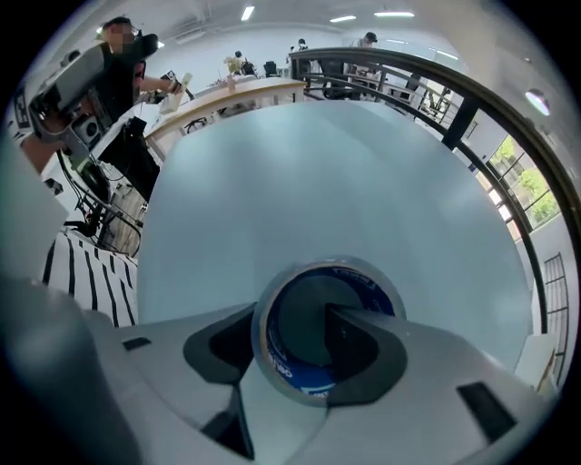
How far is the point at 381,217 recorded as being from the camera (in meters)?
0.159

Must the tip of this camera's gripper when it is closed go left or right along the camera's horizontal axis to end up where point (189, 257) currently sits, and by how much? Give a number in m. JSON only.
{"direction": "left", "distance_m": 0.123}

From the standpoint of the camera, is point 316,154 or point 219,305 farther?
point 316,154

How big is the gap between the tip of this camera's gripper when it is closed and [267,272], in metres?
0.040

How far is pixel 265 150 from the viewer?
0.724 feet

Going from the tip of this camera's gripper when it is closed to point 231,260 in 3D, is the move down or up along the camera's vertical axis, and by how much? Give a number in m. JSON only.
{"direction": "up", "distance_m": 0.025}

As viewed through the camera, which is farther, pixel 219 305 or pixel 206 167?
pixel 206 167

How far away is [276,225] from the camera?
16.0 centimetres

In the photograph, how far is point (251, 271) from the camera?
0.139m

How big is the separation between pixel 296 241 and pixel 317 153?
164mm

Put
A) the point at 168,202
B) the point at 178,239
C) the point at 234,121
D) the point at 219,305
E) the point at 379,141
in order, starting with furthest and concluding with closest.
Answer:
the point at 234,121
the point at 379,141
the point at 168,202
the point at 178,239
the point at 219,305

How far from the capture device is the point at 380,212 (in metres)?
0.162

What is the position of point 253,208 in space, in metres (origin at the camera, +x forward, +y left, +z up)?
(0.171, 0.050, 0.034)

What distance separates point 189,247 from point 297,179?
0.173m

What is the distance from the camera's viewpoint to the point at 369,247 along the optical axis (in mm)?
145

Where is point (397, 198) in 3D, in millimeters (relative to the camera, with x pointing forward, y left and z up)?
(171, -155, 54)

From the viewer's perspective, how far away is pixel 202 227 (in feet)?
0.536

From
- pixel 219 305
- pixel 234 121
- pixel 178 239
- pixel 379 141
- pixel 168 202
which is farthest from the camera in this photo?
pixel 234 121

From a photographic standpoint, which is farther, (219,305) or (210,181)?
(210,181)

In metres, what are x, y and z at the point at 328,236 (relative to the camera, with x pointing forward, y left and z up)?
(0.152, -0.040, -0.002)

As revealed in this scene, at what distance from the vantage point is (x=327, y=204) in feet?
0.553

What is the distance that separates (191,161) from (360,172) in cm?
32.9

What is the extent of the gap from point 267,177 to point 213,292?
0.167 metres

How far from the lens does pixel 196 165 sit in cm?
22.1

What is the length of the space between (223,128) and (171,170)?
16.7 cm

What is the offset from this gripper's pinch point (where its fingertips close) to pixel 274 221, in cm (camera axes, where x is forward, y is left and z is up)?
(5.6, 1.4, 6.9)

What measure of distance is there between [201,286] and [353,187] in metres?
0.232
